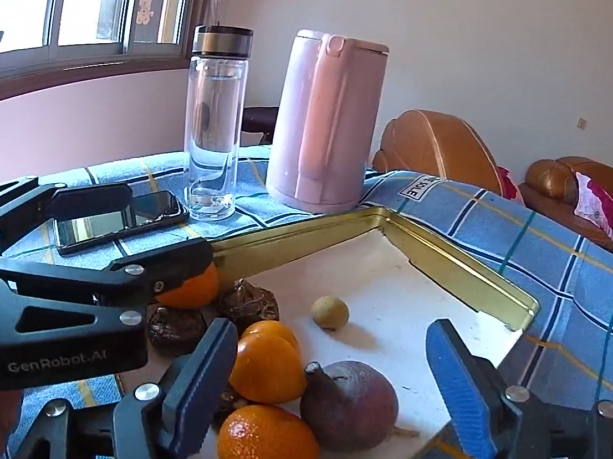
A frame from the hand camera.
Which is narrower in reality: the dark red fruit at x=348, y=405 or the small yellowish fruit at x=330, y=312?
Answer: small yellowish fruit
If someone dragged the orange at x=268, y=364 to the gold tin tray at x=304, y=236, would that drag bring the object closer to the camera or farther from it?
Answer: farther
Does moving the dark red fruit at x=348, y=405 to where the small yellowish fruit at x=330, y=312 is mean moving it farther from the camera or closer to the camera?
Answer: farther
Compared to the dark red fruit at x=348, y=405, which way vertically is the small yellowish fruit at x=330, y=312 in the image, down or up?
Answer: up
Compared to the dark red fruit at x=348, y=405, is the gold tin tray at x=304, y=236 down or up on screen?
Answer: up
